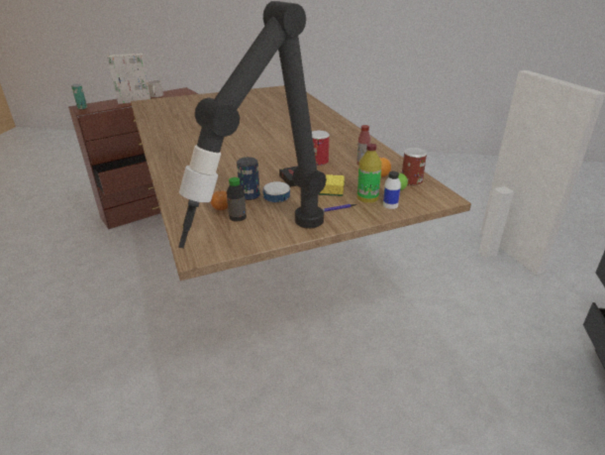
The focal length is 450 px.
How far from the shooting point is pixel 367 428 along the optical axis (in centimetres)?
169.9

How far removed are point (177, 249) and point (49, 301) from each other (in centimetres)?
153.1

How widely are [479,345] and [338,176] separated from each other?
3.775ft

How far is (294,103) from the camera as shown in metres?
1.069

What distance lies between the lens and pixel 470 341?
205.9 cm

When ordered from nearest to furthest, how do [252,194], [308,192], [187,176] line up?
[187,176] < [308,192] < [252,194]

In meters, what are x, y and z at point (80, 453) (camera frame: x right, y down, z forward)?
(-0.794, 0.808, 1.646)

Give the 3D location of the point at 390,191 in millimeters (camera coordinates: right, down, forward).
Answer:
(265, -108, 1334)

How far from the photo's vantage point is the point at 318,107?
7.293 ft

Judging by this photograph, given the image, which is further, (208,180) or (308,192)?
(308,192)

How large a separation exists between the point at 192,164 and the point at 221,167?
27.14 inches

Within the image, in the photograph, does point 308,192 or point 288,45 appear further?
point 308,192

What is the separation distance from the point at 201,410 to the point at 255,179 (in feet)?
3.230

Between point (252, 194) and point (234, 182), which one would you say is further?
point (252, 194)

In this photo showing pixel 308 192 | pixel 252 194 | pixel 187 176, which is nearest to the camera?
pixel 187 176

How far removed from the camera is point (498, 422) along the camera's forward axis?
170.6 cm

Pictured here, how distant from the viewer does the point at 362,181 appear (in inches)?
53.82

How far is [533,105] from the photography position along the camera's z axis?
224.9 cm

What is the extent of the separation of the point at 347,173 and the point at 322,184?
1.223ft

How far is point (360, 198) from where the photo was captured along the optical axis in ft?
4.596

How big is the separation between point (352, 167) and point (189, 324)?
3.762 feet

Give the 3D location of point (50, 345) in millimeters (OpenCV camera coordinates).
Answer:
(-1141, 534, 2088)

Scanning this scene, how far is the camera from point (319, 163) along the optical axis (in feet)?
5.330
